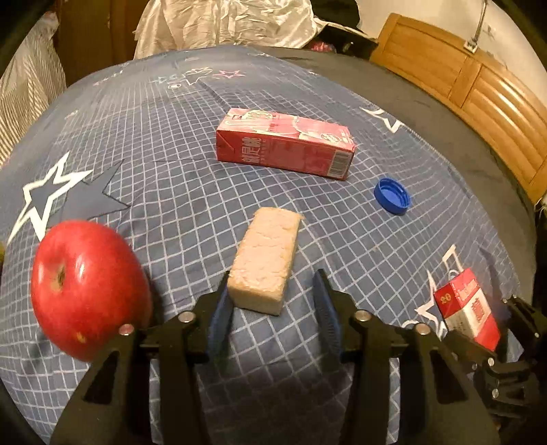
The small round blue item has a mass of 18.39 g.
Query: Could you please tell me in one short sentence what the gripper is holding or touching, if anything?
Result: The gripper is at a pale, tan block standing between its dark fingers.
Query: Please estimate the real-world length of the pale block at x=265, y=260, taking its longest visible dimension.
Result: 59 millimetres.
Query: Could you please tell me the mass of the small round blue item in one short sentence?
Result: The small round blue item has a mass of 18.39 g.
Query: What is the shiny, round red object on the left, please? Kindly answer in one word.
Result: Apple
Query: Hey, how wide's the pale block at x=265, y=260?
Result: 29 millimetres.
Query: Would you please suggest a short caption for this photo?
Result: Robot gripper over small objects on patterned fabric
